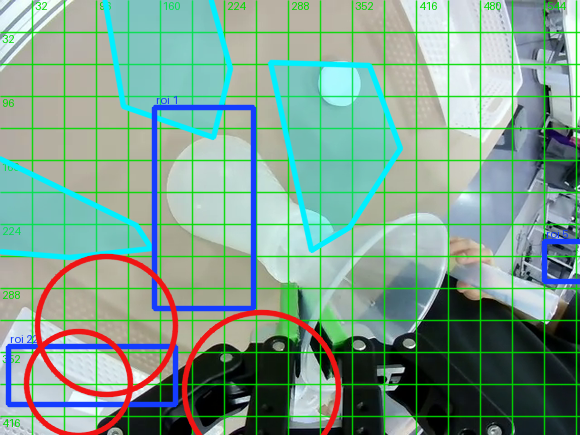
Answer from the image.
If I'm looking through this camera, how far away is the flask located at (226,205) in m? 0.23 meters
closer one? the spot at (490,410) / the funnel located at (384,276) the spot at (490,410)
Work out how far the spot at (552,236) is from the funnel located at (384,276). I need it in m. 6.17 meters
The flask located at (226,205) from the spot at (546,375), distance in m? 0.52 meters
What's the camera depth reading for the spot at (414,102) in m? 0.44 meters
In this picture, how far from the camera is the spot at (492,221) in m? 2.95 meters
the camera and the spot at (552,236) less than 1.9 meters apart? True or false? false
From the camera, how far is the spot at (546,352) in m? 0.38 meters
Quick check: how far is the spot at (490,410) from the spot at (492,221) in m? 3.51 meters
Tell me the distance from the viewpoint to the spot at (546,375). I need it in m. 0.35 meters
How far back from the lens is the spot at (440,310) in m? 0.50 meters
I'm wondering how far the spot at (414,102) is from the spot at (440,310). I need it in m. 0.34 meters
